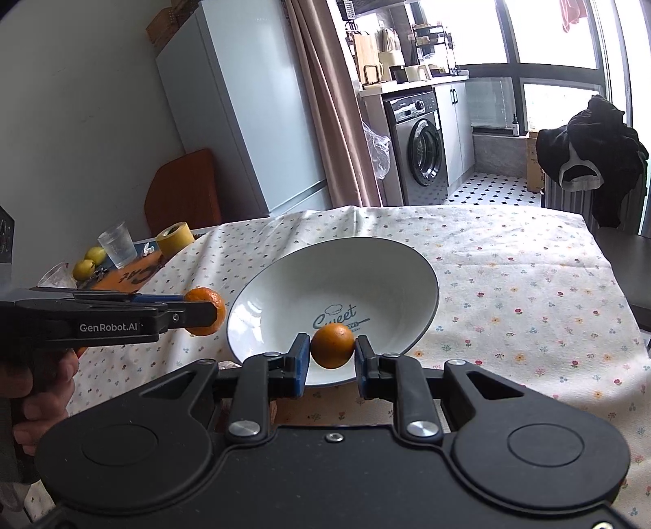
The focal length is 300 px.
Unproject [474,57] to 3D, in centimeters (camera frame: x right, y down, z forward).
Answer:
(124.4, -187.3, 199.1)

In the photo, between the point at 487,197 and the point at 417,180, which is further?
the point at 487,197

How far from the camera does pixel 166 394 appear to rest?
7.2 centimetres

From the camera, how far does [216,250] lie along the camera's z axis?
533 mm

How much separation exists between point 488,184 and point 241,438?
2663 millimetres

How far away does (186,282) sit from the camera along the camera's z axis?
47.2 cm

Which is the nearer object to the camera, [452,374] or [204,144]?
[452,374]

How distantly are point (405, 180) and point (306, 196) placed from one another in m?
0.750

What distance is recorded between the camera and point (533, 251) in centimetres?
31.6

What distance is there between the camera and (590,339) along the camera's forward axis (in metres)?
0.195

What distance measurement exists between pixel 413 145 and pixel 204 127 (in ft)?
3.928

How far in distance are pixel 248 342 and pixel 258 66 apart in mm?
1051

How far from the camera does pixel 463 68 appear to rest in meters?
2.102

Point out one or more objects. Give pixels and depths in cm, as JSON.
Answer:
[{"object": "smaller orange tangerine", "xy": [333, 345], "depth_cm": 13.4}]

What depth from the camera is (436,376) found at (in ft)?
0.290

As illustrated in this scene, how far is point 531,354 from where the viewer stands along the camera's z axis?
21.0 cm

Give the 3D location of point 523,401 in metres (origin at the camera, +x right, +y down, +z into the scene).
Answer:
(0.046, 0.033, 0.058)
